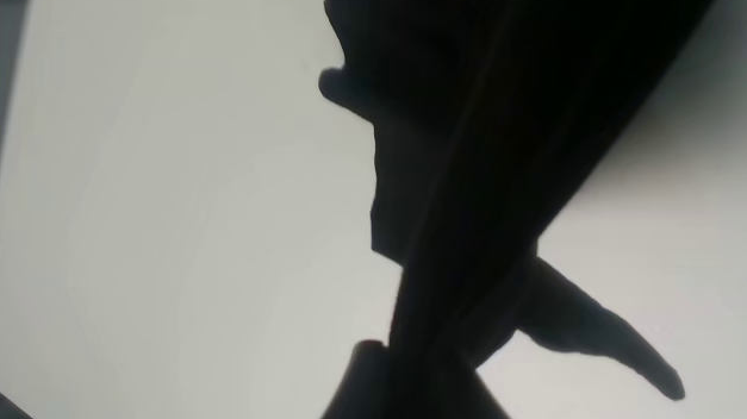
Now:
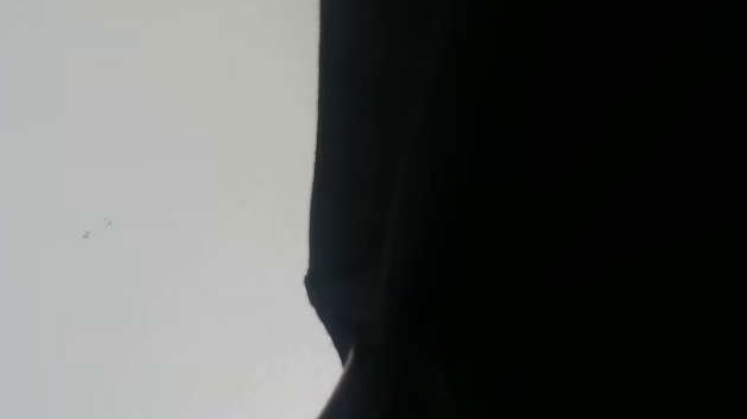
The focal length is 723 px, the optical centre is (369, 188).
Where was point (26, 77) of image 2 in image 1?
out of view
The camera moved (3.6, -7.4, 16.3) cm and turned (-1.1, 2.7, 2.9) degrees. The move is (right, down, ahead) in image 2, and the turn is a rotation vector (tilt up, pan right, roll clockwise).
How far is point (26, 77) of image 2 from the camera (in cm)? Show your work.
Match in image 1: out of view, so can't triangulate
Depth ≈ 19.2 cm
